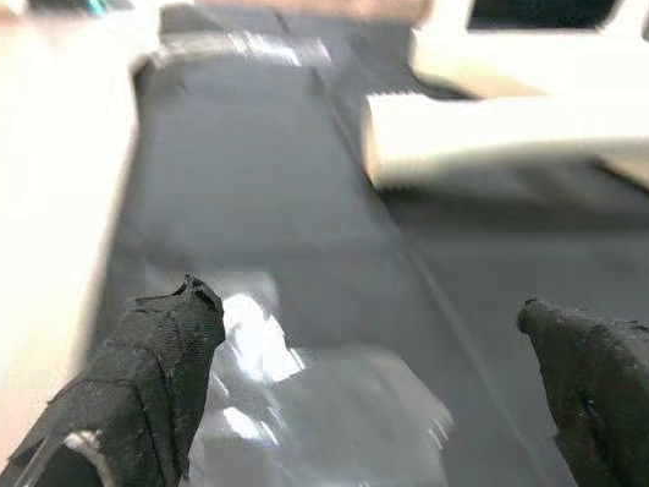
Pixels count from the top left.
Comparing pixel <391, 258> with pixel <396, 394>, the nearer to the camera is pixel <396, 394>.
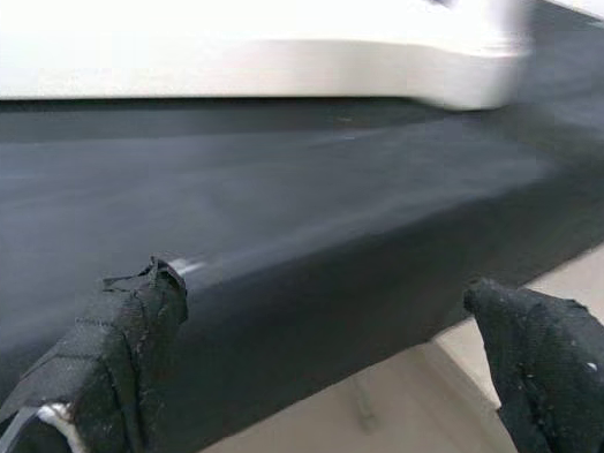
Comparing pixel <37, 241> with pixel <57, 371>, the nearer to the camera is pixel <57, 371>.
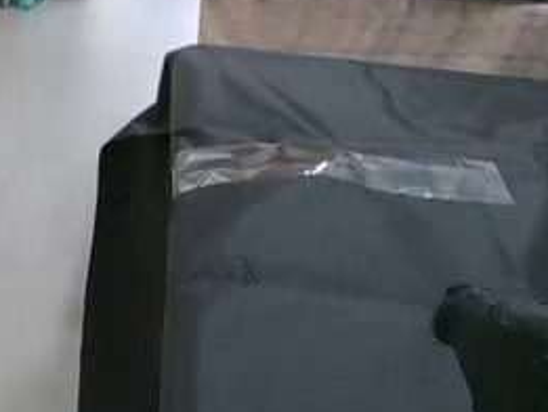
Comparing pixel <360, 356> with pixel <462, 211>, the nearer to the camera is pixel <360, 356>.
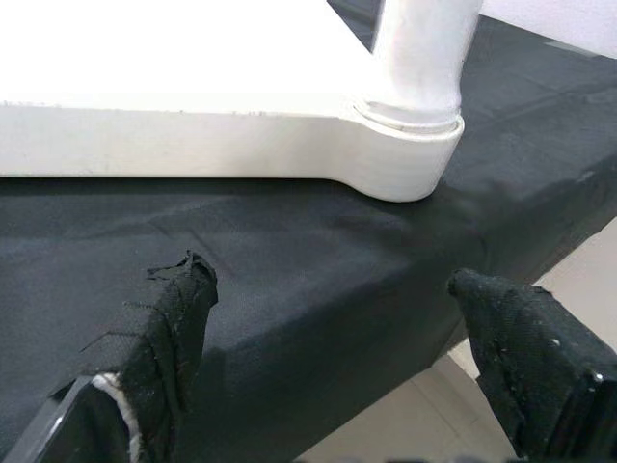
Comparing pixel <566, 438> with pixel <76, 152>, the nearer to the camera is pixel <566, 438>.
